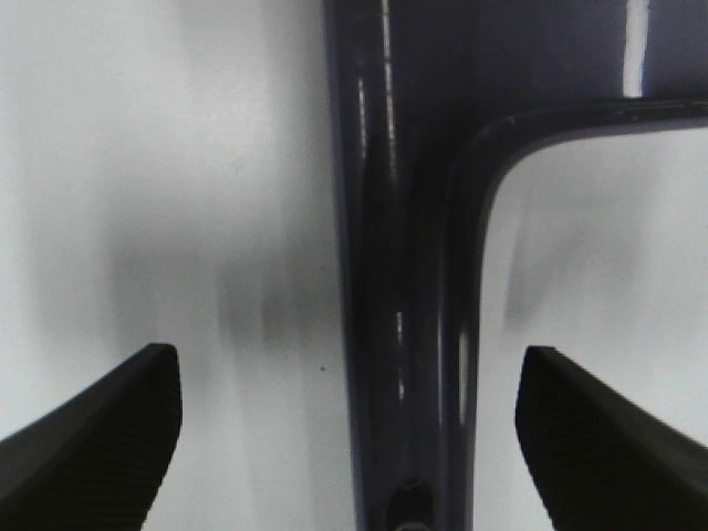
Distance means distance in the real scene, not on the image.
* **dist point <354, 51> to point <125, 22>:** 2.0 inches.
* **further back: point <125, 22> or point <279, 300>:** Point <279, 300>.
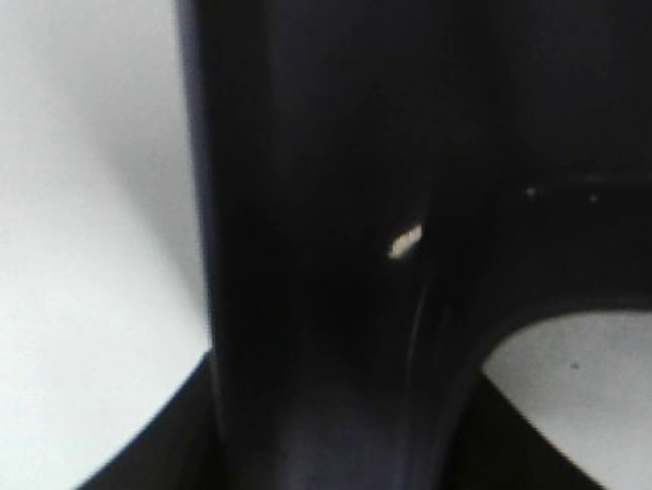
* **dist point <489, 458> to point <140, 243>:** 2.3 inches.
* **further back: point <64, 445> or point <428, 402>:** Point <64, 445>.
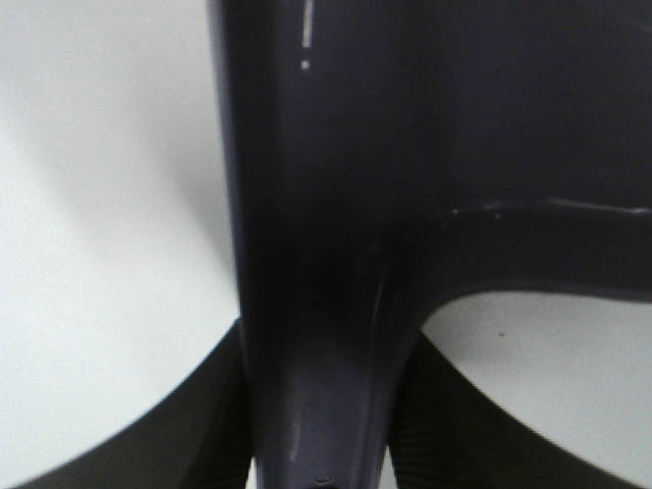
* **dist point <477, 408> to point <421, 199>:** 2.0 inches.
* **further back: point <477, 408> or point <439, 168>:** Point <439, 168>.
